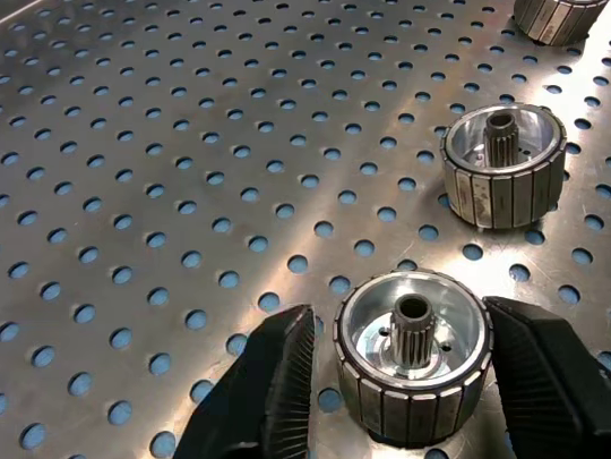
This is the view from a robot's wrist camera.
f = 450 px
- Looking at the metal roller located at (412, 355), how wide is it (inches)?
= 1.4
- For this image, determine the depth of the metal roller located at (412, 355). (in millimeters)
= 98
